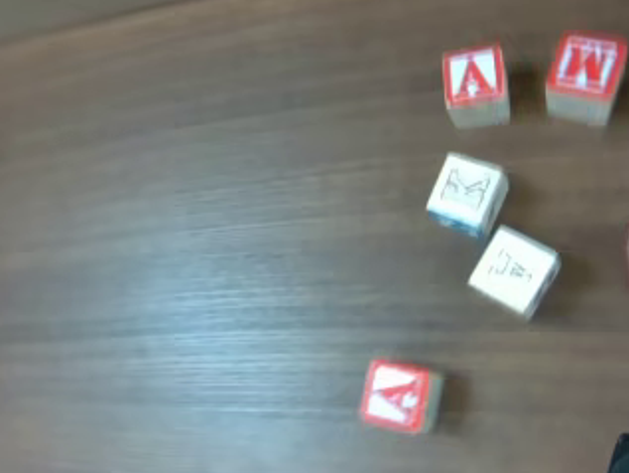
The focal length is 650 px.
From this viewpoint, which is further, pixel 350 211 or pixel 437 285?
pixel 350 211

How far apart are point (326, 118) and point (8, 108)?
27.3cm

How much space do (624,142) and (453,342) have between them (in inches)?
5.28

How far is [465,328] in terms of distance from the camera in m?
0.337

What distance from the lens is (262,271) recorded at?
0.388 m

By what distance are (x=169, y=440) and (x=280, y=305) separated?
0.347ft

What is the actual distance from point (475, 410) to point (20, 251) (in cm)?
33.3

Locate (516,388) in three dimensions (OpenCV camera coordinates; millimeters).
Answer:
(100, 75, 321)

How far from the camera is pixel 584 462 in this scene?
0.304 metres

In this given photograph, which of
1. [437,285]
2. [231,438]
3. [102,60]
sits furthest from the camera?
[102,60]

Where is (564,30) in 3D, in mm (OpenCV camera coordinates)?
(137, -113, 355)

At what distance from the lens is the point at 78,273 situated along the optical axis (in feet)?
1.436

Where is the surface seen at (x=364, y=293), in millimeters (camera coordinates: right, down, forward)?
(28, 31, 362)

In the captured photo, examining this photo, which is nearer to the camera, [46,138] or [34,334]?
[34,334]

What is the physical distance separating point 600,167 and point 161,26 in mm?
311

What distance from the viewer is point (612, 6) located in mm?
349

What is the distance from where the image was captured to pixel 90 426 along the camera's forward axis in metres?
0.407

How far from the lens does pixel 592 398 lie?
1.012ft

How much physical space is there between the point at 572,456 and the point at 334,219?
0.173 metres

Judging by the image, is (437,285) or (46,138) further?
(46,138)

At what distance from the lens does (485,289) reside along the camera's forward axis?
1.020 feet

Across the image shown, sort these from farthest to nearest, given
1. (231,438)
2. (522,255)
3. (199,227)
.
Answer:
(199,227), (231,438), (522,255)

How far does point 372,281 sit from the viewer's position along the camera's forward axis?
14.22 inches
